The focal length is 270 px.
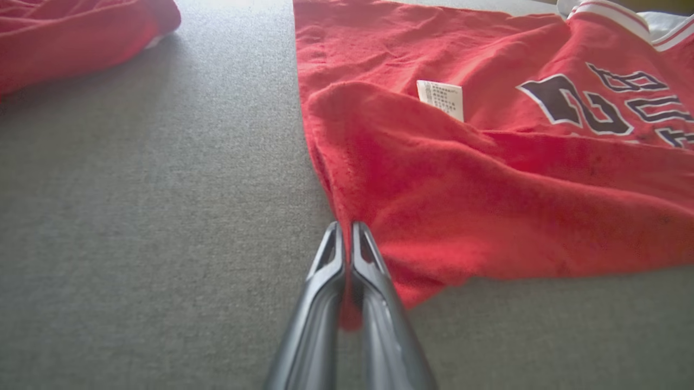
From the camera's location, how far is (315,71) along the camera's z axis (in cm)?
15.3

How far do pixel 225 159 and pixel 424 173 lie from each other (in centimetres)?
9.0

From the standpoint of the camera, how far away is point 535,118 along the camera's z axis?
147 millimetres

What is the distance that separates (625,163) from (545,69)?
82 mm

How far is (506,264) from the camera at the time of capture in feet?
0.36

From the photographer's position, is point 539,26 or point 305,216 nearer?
point 305,216

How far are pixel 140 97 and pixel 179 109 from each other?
2.4 cm

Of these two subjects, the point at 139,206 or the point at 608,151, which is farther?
the point at 608,151

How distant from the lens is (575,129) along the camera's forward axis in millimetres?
144

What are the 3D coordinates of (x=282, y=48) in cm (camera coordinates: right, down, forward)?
(-4.1, -9.1, 17.2)

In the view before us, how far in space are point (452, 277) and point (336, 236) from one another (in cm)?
5.1

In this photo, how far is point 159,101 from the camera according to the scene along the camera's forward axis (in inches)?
5.31

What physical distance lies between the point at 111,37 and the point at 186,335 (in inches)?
6.24

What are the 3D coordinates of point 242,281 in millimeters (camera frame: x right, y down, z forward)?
(-37, 33, 94)

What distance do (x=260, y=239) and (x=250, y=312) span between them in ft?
0.09

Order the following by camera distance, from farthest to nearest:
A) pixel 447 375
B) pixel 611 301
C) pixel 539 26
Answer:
1. pixel 539 26
2. pixel 611 301
3. pixel 447 375

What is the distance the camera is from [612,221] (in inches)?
4.74

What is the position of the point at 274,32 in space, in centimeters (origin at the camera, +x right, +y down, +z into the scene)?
(-4.9, -10.9, 18.2)

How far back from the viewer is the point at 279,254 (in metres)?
0.10

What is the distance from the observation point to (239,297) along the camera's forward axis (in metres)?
0.09

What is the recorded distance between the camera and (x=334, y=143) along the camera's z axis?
0.12 meters

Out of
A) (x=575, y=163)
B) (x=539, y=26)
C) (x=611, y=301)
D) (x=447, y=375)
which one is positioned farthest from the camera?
(x=539, y=26)

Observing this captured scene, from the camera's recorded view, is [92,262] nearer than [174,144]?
Yes
